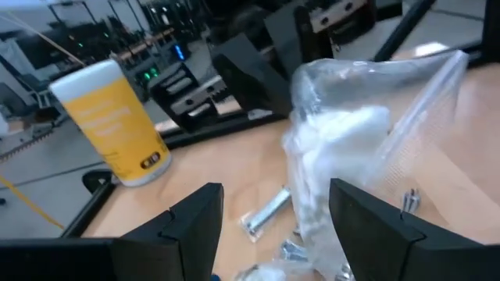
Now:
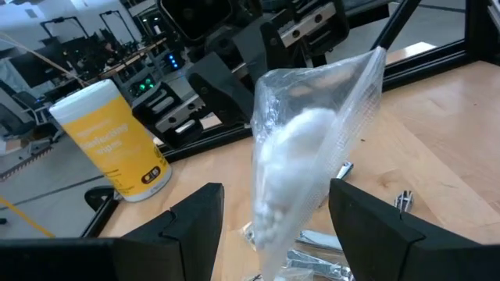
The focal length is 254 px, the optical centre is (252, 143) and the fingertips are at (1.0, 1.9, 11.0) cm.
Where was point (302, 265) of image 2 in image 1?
[302, 259]
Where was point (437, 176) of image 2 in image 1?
[447, 177]
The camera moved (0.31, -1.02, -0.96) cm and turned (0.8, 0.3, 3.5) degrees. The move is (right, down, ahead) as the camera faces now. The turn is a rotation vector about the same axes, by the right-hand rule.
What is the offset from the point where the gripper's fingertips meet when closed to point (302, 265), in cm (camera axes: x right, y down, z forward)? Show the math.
Match in image 1: (302, 259)
Lens distortion: small
With the camera's turn undone = (302, 259) rotated by (-0.8, -0.3, -3.5) degrees = (308, 260)
Disparity in x = 308 - 302 = 6 px, too small to triangulate
Estimated depth ≈ 25.4 cm
Right of the camera ≈ 5.1 cm
Down from the camera ≈ 12.4 cm
Offset = (right, down, depth) - fingertips = (5.1, 12.4, 25.4) - (1.0, 1.9, 11.0) = (4.1, 10.5, 14.4) cm
Between the fingers? no
